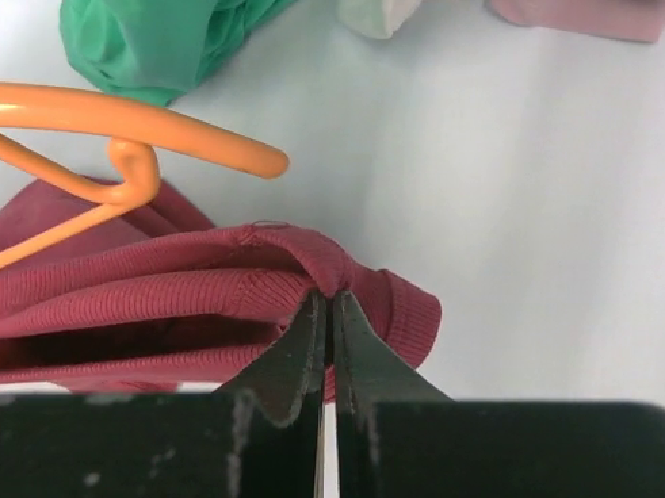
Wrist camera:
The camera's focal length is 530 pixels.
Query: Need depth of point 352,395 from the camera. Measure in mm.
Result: From the look of it, point 352,395 is 80 millimetres from the camera.
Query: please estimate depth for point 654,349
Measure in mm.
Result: The z-distance from the camera to point 654,349 is 302 millimetres.
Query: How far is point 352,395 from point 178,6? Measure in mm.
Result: Point 178,6 lies at a distance from point 352,395 of about 221 millimetres.
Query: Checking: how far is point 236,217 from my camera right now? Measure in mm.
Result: The camera's distance to point 236,217 comes out to 367 millimetres.
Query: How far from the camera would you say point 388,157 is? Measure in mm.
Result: The camera is separated from point 388,157 by 350 millimetres.
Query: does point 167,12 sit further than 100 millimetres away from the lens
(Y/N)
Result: Y
